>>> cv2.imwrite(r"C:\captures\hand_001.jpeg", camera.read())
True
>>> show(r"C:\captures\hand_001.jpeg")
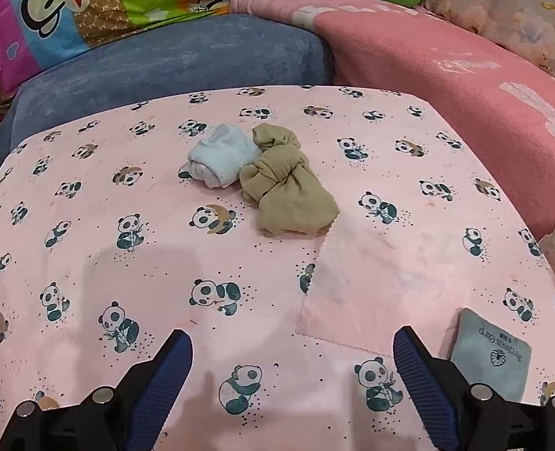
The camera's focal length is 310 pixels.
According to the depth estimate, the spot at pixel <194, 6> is seven hundred thirty millimetres from the camera.
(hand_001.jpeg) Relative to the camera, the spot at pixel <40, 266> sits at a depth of two hundred twelve millimetres.
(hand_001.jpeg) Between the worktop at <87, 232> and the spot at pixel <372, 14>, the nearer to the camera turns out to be the worktop at <87, 232>.
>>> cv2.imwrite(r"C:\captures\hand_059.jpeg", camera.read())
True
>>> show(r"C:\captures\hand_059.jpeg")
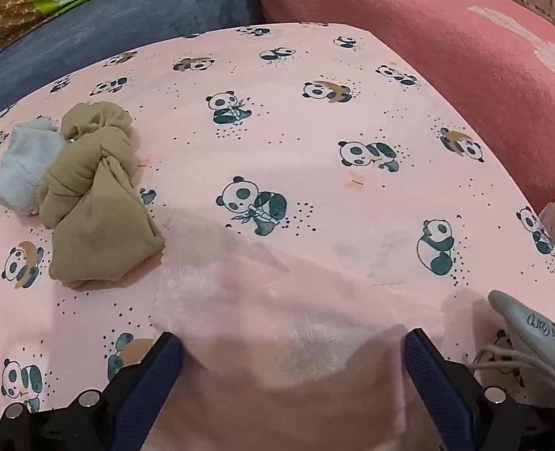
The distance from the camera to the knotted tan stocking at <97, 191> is one hundred nineteen millimetres.
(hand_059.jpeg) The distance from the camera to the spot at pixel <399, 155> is one hundred seventy millimetres.
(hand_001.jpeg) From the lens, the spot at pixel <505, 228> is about two hundred forty-eight millimetres away.
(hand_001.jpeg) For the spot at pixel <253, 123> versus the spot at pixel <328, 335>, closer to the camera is the spot at pixel <328, 335>.
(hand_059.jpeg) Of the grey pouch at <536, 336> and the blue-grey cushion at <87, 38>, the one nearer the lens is the grey pouch.
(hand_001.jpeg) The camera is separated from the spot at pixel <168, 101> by three hundred seventy-nine millimetres.
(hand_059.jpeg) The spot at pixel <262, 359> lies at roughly one hundred eleven millimetres from the camera.
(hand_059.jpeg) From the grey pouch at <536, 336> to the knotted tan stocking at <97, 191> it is one hundred ninety-two millimetres.
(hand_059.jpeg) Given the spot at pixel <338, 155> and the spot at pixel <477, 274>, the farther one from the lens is the spot at pixel <338, 155>.
